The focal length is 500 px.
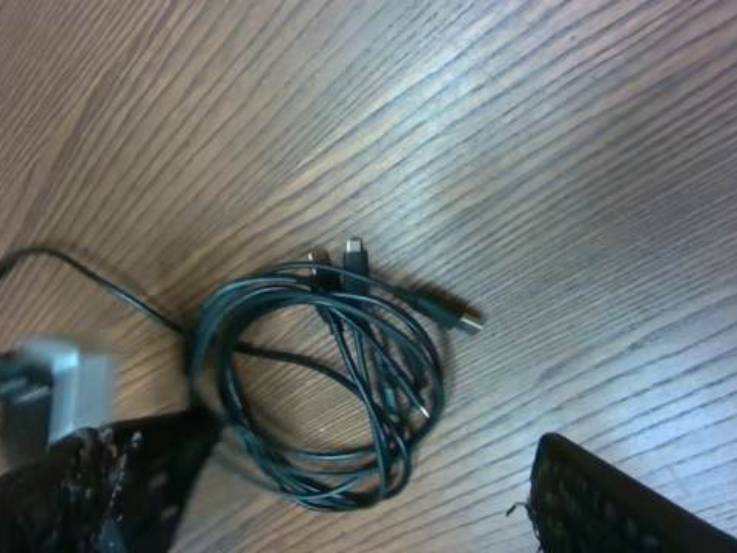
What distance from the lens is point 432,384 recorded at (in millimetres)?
293

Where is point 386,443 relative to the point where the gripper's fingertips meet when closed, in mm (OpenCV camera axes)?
(18, 67, 210)

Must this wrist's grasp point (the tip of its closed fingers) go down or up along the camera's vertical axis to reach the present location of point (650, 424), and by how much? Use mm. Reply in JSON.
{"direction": "down", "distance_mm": 42}

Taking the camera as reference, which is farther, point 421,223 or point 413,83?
point 421,223

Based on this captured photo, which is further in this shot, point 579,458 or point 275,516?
point 275,516

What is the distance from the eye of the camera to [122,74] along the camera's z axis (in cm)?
29.0

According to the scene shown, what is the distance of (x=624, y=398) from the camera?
0.266 metres

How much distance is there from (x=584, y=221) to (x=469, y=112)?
76mm

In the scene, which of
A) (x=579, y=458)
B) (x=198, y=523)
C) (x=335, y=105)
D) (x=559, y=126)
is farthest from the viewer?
(x=198, y=523)

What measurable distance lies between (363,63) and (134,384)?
28.1 centimetres

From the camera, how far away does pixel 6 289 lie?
1.229ft

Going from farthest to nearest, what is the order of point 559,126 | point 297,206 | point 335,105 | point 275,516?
1. point 275,516
2. point 297,206
3. point 335,105
4. point 559,126

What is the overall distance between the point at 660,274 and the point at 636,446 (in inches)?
3.72

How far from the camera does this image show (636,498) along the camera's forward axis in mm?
70

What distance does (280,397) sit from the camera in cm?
32.8

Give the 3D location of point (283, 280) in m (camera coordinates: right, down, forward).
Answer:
(-0.052, 0.002, 0.298)

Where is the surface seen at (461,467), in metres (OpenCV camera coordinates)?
(0.055, 0.115, 0.306)

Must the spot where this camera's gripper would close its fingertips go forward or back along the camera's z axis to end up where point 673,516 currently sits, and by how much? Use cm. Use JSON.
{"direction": "back", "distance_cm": 2.9}

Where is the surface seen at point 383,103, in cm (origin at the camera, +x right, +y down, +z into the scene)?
(0.7, -8.8, 25.4)

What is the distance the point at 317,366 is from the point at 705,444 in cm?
20.9

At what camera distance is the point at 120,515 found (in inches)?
8.15

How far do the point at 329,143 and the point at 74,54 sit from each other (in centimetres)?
17.8

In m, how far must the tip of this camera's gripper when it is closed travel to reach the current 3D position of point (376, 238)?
0.191

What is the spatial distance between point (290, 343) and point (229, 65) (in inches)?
6.59

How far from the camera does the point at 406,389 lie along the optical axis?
29.4 cm

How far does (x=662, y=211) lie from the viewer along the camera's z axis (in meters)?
0.235

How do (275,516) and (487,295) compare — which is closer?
(487,295)
